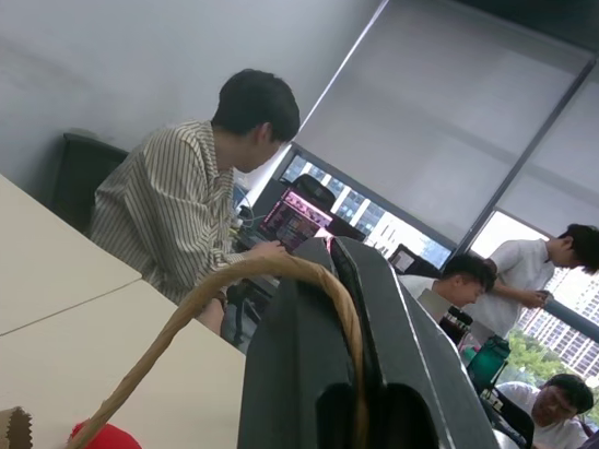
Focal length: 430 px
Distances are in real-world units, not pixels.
est. distance the spot at (225, 105) to the spot at (300, 303): 99.2 cm
depth to the spot at (216, 119): 102.0 cm
camera-to-spot at (225, 105) distance: 99.8 cm
the spot at (232, 165) distance from lens: 105.7 cm
true distance the spot at (232, 165) to the spot at (378, 293): 101.5 cm
camera-to-spot at (103, 203) distance: 96.3 cm
